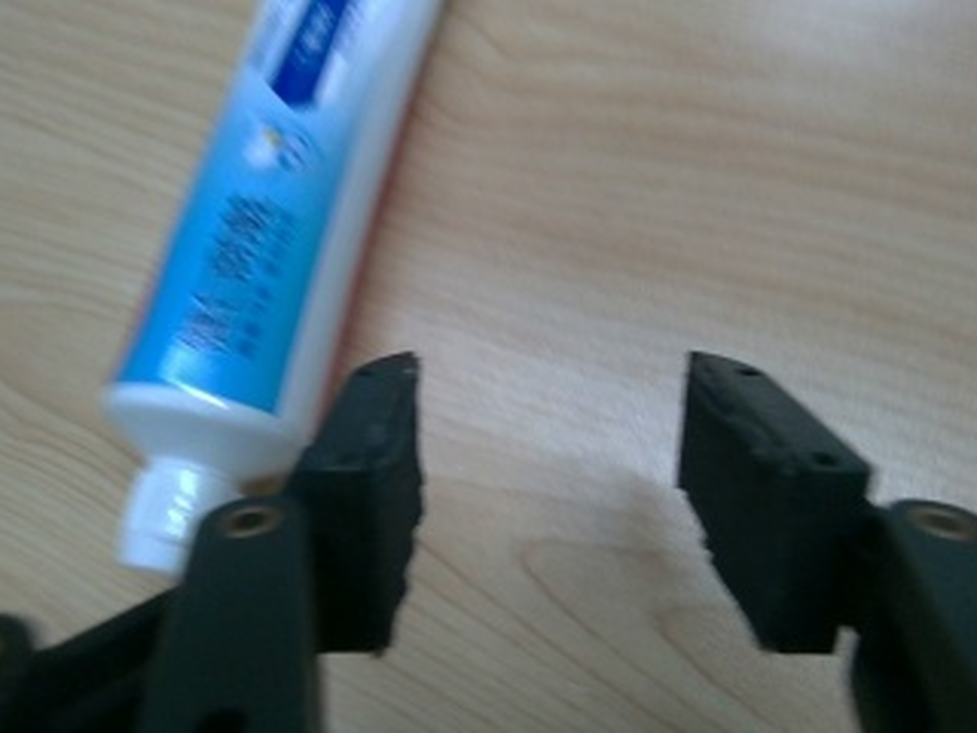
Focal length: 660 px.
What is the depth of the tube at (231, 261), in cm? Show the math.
Real span ~ 3.5 cm
Edge pixels: (168, 236), (347, 308)
Apparent span = sqrt((347 - 168)**2 + (308 - 236)**2) = 193 px
Distance = focal length * real span / apparent span = 660 * 3.5 / 193 = 12.0 cm
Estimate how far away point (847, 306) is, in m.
0.146
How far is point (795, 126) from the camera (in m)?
0.164
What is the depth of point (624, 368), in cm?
14.5
